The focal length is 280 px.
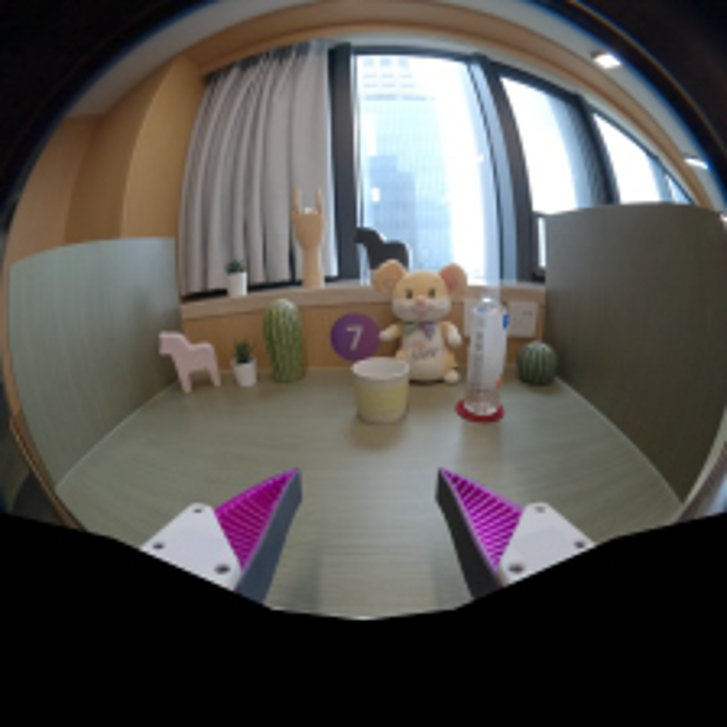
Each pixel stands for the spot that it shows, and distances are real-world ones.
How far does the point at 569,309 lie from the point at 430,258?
0.778 metres

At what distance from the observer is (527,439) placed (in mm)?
376

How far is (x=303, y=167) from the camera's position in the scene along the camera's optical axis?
0.825 m

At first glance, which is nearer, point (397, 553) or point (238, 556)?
point (238, 556)

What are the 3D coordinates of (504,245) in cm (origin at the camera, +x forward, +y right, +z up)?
(111.9, 64.9, 54.4)

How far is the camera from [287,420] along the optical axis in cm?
48.0

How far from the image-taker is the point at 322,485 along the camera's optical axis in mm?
324

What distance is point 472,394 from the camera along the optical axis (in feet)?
1.481

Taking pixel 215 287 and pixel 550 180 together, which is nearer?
pixel 215 287

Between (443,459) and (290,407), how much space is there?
300 millimetres

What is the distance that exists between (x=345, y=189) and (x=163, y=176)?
78.5cm

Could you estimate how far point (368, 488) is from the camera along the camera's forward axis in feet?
1.042

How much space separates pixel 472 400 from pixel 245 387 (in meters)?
0.490

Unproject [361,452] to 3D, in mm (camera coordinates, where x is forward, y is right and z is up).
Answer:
(386, -4, -127)

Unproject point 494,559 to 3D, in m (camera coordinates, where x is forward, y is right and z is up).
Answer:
(0.067, 0.042, -0.063)

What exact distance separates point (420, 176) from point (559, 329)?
3.042 ft

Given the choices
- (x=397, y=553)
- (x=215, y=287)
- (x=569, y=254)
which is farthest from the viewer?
(x=215, y=287)

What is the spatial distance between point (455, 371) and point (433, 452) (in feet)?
1.079

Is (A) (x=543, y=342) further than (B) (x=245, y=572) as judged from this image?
Yes

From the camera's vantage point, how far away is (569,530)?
0.066m

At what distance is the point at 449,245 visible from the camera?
3.808ft

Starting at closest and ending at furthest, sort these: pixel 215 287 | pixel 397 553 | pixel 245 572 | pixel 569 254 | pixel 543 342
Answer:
pixel 245 572, pixel 397 553, pixel 569 254, pixel 543 342, pixel 215 287

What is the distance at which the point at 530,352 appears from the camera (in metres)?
0.548
